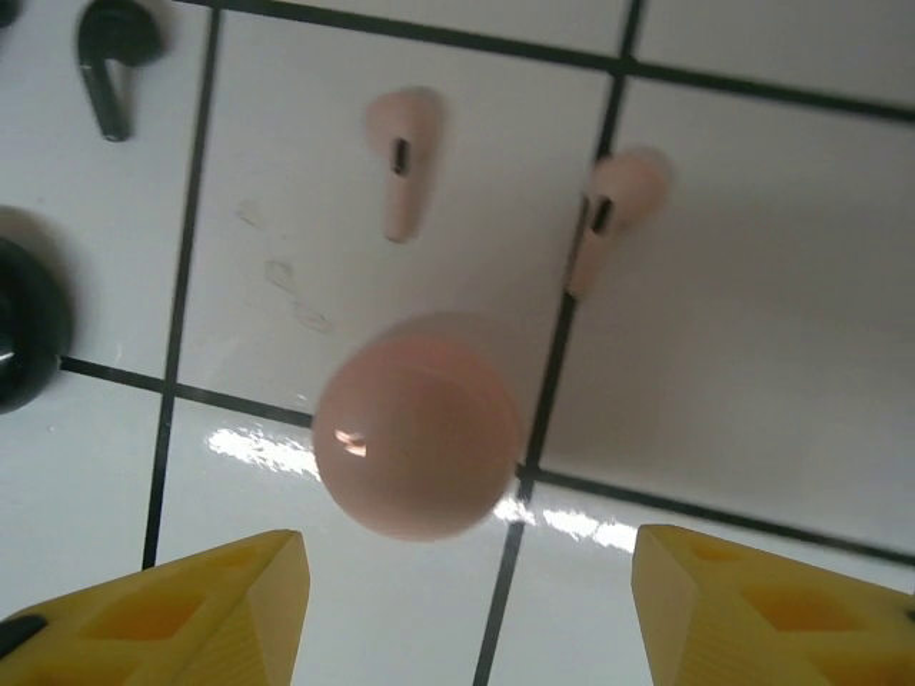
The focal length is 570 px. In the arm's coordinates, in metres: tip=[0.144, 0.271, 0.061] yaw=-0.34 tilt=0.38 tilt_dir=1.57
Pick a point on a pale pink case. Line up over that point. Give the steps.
Pale pink case: pixel (416, 426)
Going straight down, the gripper lands at: (489, 481)
Gap right in the image ≈ -0.017 m
Gap up in the image ≈ 0.013 m
Image right, in the arm's axes = (cos(yaw), sin(yaw)) = (cos(-0.34), sin(-0.34)) = (0.943, -0.333)
Image up, in the arm's axes = (-sin(yaw), cos(yaw)) = (0.333, 0.943)
Move = gap right · image right + gap up · image up = -0.017 · (0.943, -0.333) + 0.013 · (0.333, 0.943) = (-0.012, 0.018) m
Target = tip + move = (0.144, 0.271) + (-0.012, 0.018) = (0.132, 0.289) m
Length of the move = √((-0.012)² + 0.018²) = 0.022 m
Lined up already (within 0.02 m)? 0.022 ≥ 0.02, so no
